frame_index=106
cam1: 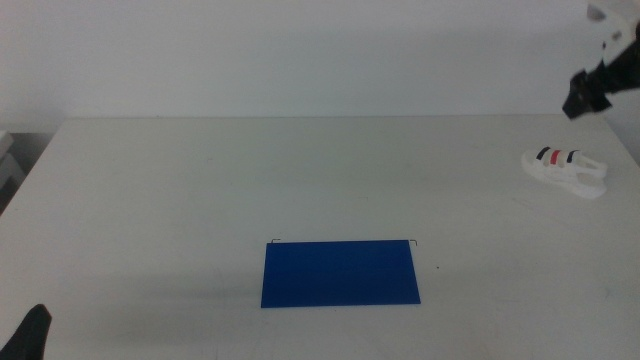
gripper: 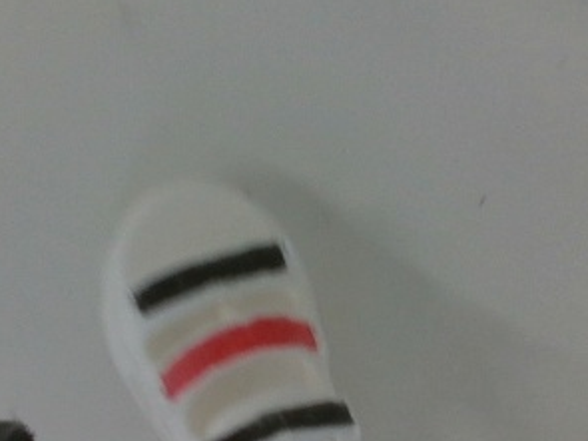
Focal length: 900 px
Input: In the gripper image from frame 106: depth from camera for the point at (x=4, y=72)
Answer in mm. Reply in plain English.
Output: From the lens, the point at (x=4, y=72) is about 266 mm away.
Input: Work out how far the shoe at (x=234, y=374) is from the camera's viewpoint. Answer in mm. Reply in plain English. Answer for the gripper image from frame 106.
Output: From the look of it, the shoe at (x=234, y=374) is 220 mm from the camera.
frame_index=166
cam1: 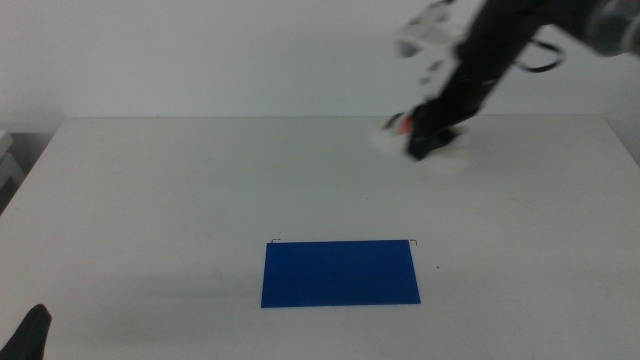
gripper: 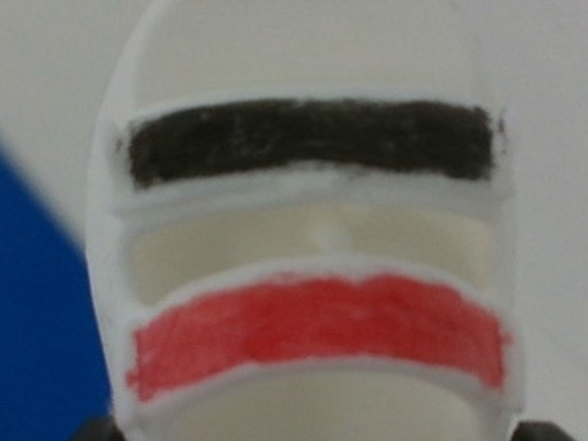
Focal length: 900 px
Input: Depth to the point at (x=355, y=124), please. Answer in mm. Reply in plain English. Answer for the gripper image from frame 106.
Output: Looking through the camera, the point at (x=355, y=124) is about 288 mm away.
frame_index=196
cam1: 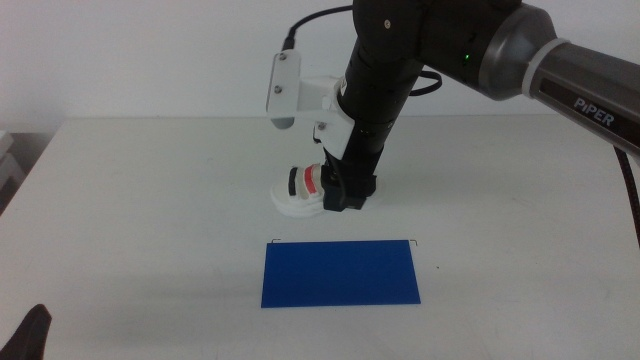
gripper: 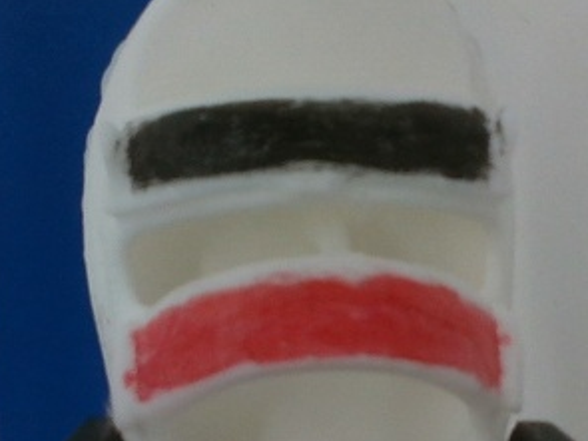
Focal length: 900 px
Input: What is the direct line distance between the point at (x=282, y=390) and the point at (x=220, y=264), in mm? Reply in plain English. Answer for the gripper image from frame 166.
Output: The point at (x=282, y=390) and the point at (x=220, y=264) are 16 mm apart.
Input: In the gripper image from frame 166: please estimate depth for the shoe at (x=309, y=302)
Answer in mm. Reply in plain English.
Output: Relative to the camera, the shoe at (x=309, y=302) sits at a depth of 95 mm.
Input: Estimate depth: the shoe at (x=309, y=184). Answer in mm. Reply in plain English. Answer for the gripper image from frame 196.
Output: The camera is separated from the shoe at (x=309, y=184) by 100 mm.
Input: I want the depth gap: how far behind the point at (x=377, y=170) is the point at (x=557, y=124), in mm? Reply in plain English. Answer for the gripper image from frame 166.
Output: Relative to the camera, the point at (x=557, y=124) is deeper than the point at (x=377, y=170) by 164 mm.
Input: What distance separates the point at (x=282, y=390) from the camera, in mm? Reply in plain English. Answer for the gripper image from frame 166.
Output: The estimated depth of the point at (x=282, y=390) from the camera is 94 mm.
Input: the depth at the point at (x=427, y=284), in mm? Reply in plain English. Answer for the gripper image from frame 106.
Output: The camera is separated from the point at (x=427, y=284) by 285 mm.
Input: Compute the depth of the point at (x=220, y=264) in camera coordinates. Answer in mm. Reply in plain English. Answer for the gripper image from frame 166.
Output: The camera is separated from the point at (x=220, y=264) by 102 mm.
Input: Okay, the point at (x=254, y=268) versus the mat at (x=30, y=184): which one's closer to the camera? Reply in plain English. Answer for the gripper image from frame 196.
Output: Weighing the point at (x=254, y=268) against the mat at (x=30, y=184) for camera distance, the nearer is the point at (x=254, y=268).
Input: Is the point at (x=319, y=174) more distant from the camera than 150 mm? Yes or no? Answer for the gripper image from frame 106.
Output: yes
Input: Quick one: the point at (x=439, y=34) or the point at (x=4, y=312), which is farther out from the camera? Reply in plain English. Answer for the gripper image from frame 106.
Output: Between the point at (x=4, y=312) and the point at (x=439, y=34), the object deeper in the scene is the point at (x=439, y=34).
